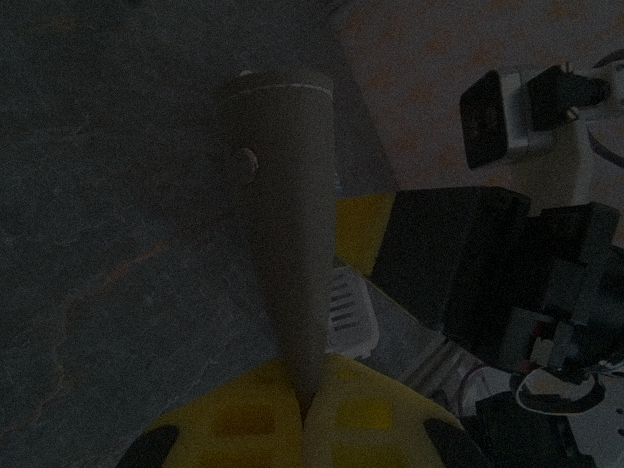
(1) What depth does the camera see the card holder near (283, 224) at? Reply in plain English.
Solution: Depth: 0.068 meters.
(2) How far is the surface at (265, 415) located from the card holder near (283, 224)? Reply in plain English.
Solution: Close to 0.035 meters.
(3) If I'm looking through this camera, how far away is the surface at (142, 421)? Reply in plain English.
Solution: It's 0.208 meters away.
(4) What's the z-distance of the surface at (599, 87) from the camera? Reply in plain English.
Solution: The depth is 0.157 meters.
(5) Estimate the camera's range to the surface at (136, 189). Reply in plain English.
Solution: The surface at (136, 189) sits about 0.260 meters away.
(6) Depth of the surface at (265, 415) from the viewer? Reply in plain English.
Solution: It's roughly 0.070 meters from the lens.
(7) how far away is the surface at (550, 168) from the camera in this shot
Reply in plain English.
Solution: Somewhere near 0.166 meters.
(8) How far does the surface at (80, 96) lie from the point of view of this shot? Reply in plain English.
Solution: 0.252 meters.
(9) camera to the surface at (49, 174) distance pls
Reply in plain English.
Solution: Depth: 0.218 meters.
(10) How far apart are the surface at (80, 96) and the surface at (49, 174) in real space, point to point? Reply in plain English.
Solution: About 0.067 meters apart.
